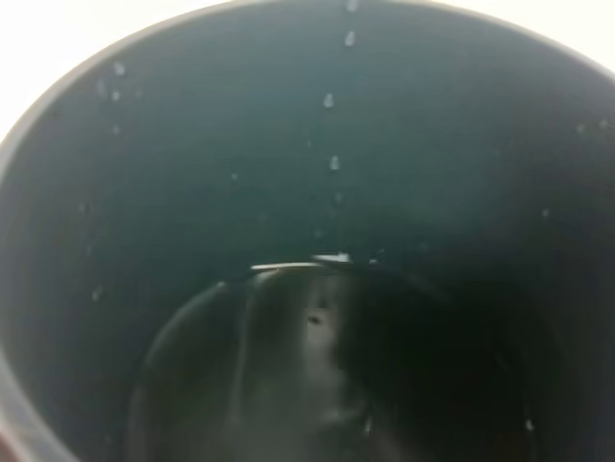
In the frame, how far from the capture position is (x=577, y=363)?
0.337ft

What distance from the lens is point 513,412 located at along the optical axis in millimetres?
156

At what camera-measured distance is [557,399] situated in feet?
0.356
